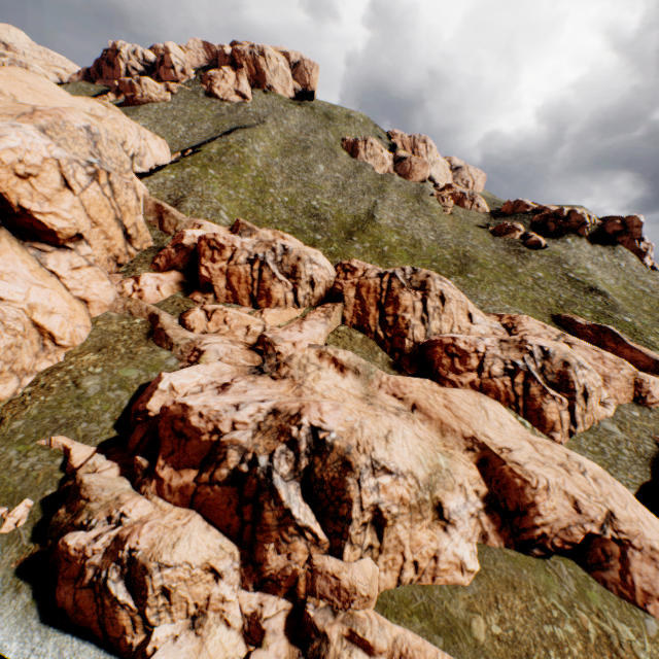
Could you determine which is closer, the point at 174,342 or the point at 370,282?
the point at 174,342

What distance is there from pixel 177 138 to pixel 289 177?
29125mm

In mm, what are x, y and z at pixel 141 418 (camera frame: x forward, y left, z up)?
(23469, 13385, -6344)

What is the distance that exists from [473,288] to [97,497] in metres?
51.4

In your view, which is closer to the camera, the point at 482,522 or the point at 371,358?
the point at 482,522

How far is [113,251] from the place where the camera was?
3950 cm

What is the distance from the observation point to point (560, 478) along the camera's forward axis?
2250cm

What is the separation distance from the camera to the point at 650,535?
68.9 ft

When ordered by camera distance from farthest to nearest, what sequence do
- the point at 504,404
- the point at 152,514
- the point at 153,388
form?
the point at 504,404 > the point at 153,388 > the point at 152,514

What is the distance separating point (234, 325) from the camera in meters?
35.2

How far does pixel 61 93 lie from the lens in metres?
47.1

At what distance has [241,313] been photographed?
3675 centimetres

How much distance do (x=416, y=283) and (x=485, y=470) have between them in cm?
2309

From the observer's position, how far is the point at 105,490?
18.7 metres

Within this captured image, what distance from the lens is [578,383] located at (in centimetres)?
3120

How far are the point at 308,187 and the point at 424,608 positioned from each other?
234 feet

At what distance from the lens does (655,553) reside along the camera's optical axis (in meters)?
20.6

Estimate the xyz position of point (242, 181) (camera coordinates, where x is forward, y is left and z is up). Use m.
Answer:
(64.50, 17.03, 28.92)

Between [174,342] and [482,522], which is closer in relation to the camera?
[482,522]

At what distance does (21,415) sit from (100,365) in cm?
628

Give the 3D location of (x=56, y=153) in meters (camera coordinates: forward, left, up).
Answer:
(32.06, 26.60, 17.08)

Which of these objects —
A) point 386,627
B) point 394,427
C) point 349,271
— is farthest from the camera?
point 349,271

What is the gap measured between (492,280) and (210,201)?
1934 inches
